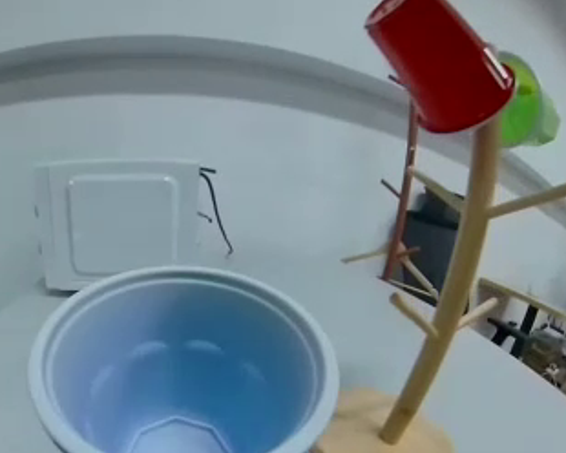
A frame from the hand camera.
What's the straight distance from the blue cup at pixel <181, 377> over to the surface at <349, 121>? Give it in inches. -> 52.0
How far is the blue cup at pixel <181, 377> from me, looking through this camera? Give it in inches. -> 3.3
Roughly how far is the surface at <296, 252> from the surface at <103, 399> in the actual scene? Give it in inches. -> 45.3
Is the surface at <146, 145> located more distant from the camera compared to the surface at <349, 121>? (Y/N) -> N
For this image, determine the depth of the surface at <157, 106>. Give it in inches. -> 37.6
